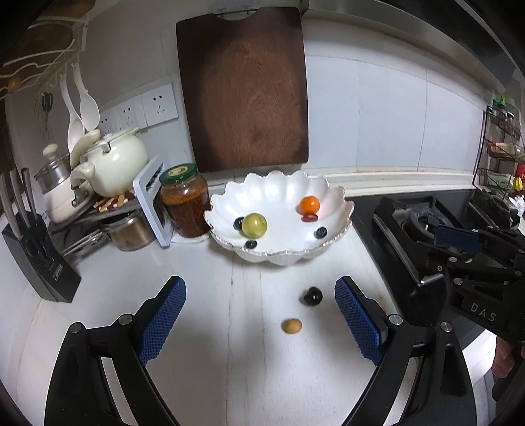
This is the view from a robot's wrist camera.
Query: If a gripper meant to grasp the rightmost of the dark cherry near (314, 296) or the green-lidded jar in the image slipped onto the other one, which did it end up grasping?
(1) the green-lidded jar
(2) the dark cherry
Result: (1) the green-lidded jar
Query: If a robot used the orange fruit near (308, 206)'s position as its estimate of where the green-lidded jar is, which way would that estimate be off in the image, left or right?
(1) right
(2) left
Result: (1) right
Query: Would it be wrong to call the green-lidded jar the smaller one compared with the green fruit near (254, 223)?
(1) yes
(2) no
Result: (1) yes
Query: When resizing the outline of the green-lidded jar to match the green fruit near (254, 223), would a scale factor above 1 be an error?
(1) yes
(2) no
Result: (1) yes
